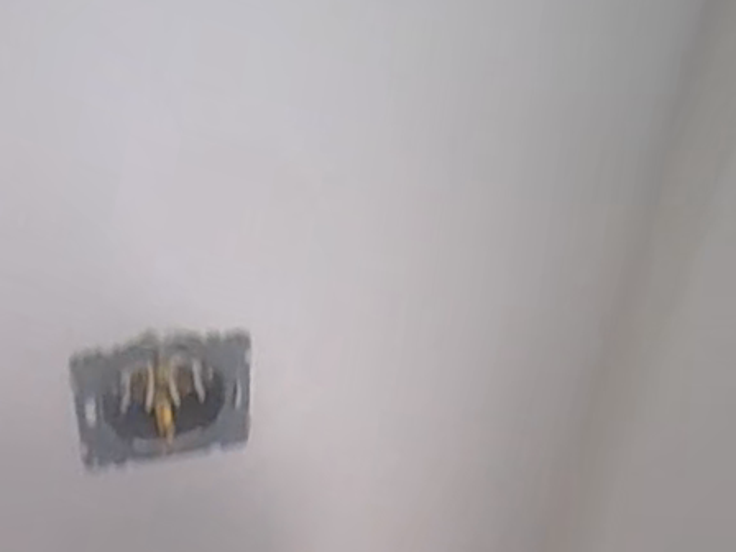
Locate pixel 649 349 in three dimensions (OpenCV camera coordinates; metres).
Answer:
(0.256, 0.066, 0.897)

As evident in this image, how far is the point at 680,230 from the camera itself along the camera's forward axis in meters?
0.90

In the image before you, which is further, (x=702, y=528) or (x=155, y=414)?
(x=702, y=528)

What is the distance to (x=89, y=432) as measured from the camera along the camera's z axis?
41.8 centimetres

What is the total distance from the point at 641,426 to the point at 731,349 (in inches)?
4.16

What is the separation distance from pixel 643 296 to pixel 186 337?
0.60 m

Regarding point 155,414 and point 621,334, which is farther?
point 621,334

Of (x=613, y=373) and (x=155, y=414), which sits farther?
(x=613, y=373)

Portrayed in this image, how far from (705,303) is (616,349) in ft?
0.30

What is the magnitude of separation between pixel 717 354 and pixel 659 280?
3.28 inches

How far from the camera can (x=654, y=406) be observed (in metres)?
0.89

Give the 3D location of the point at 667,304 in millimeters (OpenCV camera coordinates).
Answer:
(271, 26, 894)

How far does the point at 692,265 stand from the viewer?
2.905ft

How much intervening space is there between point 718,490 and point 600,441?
4.38 inches

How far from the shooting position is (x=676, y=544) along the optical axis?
33.62 inches

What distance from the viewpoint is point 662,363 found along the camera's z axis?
89.0 cm

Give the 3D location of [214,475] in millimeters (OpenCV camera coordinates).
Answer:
(-119, 155, 776)

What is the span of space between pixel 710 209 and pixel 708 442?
209mm

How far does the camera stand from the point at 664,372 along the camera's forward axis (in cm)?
88.9

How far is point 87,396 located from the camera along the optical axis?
1.332 ft

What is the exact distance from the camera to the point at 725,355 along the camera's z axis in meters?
0.86
